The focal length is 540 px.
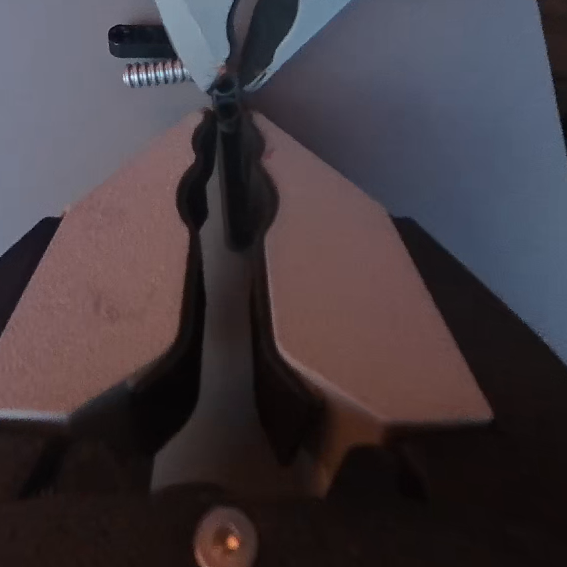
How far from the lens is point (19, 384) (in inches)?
2.73

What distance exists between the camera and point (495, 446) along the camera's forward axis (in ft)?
0.228

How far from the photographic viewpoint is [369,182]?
0.570ft

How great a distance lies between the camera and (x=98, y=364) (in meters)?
0.072

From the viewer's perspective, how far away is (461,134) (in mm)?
185

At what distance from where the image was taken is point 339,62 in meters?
0.177

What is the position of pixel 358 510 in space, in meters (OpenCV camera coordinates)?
(0.007, 0.021, 0.059)

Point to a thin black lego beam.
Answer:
(235,185)

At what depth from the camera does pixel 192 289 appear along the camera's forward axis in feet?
0.276

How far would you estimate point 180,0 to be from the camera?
100mm

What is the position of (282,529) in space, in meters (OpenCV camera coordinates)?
(-0.001, 0.022, 0.057)
